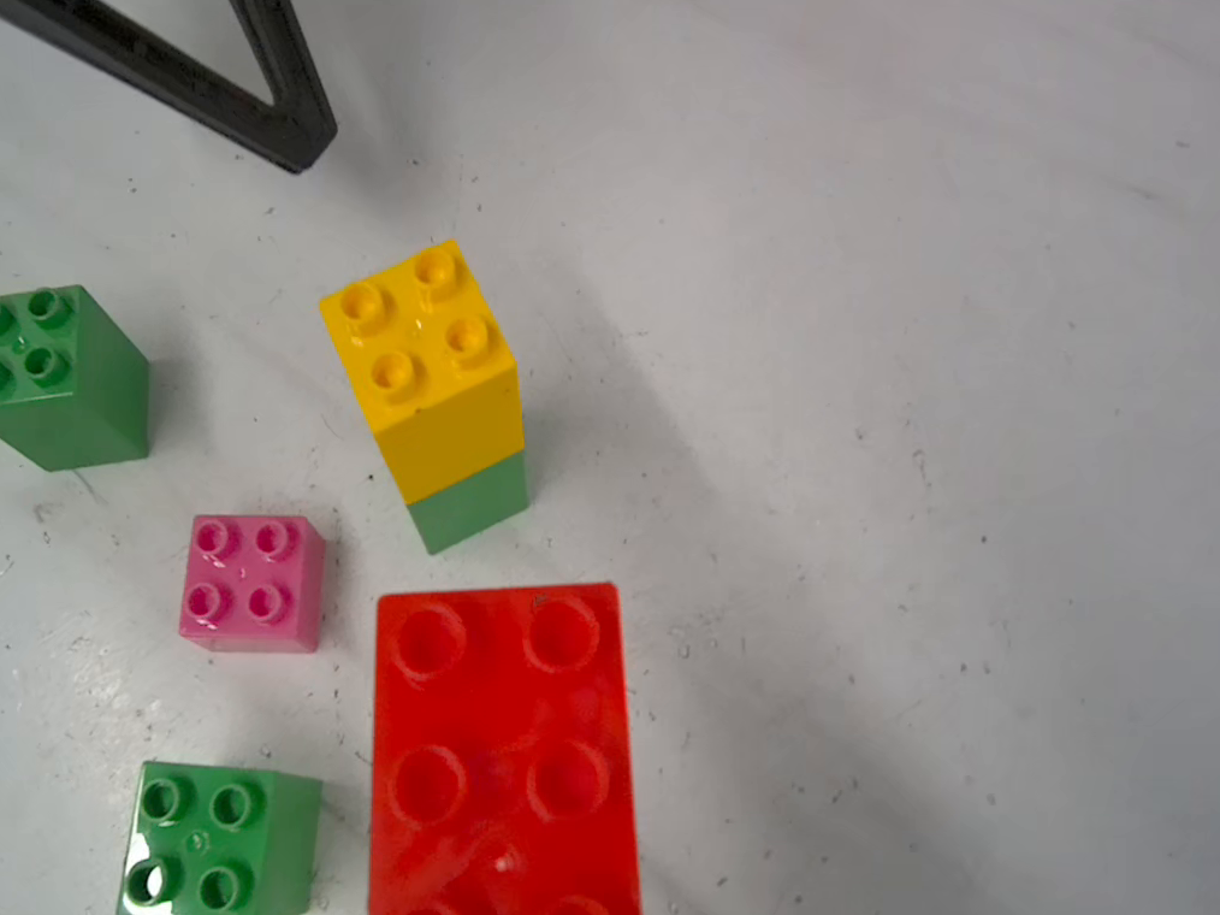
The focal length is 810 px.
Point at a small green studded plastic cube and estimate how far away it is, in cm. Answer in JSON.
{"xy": [51, 370], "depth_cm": 20.7}
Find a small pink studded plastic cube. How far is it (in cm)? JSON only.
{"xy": [260, 560], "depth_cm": 21.3}
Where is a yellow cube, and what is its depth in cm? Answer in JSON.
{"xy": [412, 329], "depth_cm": 16.7}
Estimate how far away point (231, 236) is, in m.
0.27
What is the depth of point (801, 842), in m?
0.21
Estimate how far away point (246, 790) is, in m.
0.17
